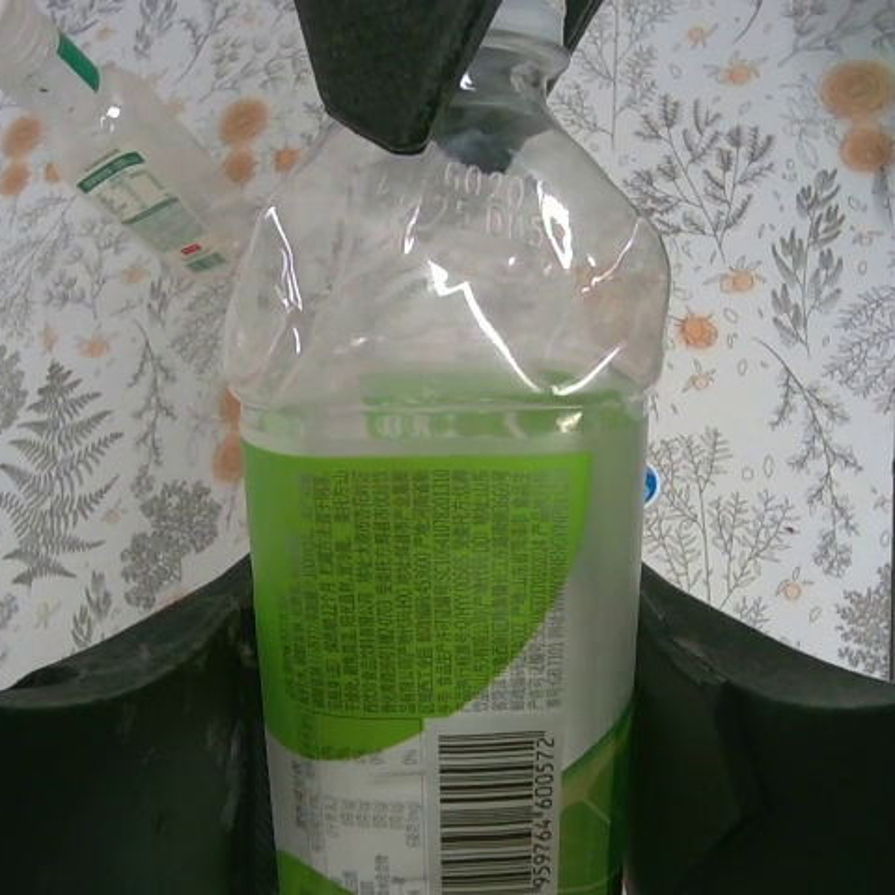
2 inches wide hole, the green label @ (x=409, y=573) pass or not Yes
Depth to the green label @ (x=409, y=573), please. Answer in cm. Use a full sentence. The range from the camera to the green label @ (x=409, y=573) is 8.1 centimeters.
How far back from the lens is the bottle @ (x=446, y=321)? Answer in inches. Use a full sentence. The distance between the lens and the bottle @ (x=446, y=321) is 3.1 inches.
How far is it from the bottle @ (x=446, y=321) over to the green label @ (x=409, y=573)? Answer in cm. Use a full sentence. Going straight from the bottle @ (x=446, y=321) to the green label @ (x=409, y=573) covers 2.8 centimeters.
